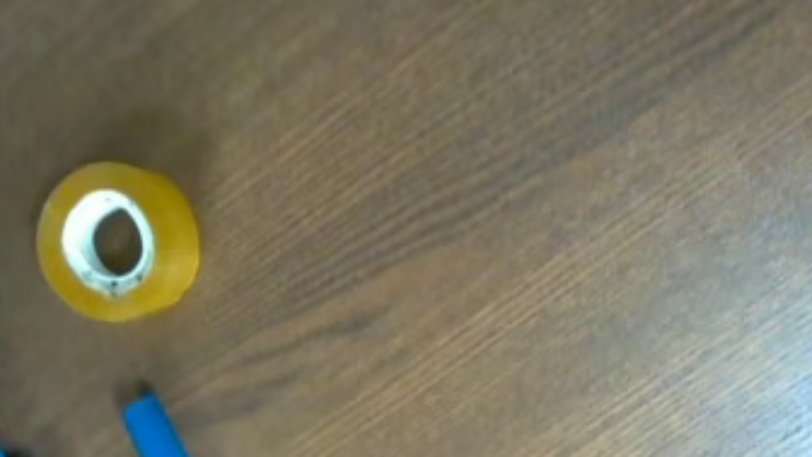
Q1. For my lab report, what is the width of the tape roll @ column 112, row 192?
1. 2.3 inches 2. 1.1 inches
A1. 1

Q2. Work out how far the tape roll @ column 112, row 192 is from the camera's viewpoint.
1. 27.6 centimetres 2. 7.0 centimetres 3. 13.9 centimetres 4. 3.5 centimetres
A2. 1

